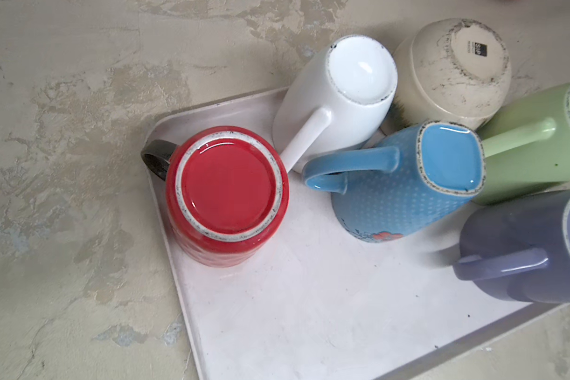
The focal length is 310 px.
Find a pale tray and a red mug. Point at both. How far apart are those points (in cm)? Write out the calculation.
Pale tray: at (301, 342), depth: about 26.4 cm
Red mug: at (227, 195), depth: about 19.0 cm
Offset in the image plane: about 12.8 cm
Depth offset = 26.4 - 19.0 = 7.4 cm
Distance = sqrt(offset in the image plane^2 + depth offset^2) = sqrt(12.8^2 + 7.4^2) = 14.8 cm
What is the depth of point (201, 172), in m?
0.192
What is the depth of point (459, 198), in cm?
19.9
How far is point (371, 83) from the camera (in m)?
0.206
